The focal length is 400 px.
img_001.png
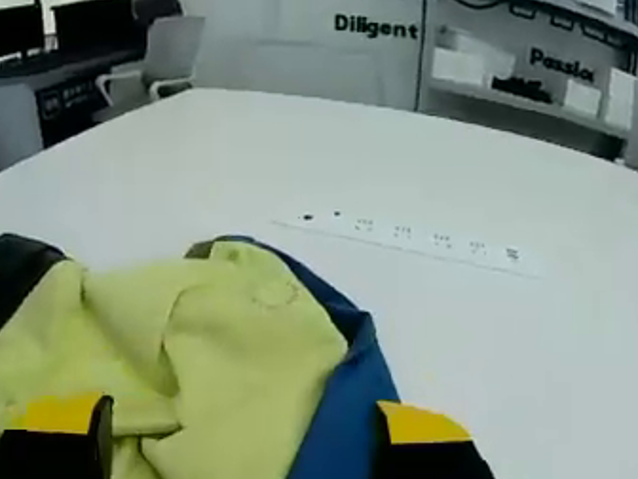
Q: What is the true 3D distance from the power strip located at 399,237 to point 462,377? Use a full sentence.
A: The power strip located at 399,237 and point 462,377 sit about 18.4 cm from each other.
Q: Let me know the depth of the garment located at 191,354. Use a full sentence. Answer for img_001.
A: Seen from the camera, the garment located at 191,354 lies at a depth of 21.8 cm.
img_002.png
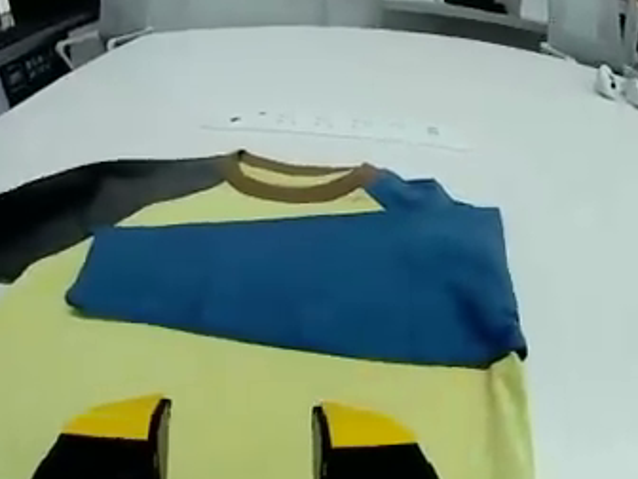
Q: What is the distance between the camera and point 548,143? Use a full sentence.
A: Measured from the camera, point 548,143 is 43.0 cm away.
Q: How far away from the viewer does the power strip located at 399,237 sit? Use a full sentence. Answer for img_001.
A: The camera's distance to the power strip located at 399,237 comes out to 41.4 cm.
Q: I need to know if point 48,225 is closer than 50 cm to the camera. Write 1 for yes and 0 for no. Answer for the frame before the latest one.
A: 1
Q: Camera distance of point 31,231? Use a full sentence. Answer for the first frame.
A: The depth of point 31,231 is 34.8 cm.
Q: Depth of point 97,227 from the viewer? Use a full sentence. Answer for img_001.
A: The distance between the lens and point 97,227 is 37.1 cm.
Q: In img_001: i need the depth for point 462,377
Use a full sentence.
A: Judging by eye, point 462,377 is 26.0 cm from the camera.
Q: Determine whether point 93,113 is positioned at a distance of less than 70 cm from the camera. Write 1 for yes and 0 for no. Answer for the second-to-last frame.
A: 0
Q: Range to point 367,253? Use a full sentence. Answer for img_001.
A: Judging by eye, point 367,253 is 38.1 cm from the camera.
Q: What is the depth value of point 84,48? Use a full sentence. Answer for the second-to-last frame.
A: Point 84,48 has a depth from the camera of 227.8 cm.
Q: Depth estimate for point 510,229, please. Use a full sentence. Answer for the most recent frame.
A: Point 510,229 is at a depth of 30.3 cm.
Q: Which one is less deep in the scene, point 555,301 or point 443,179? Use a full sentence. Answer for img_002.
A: Looking at point 555,301 and point 443,179, the camera sits closer to point 555,301.
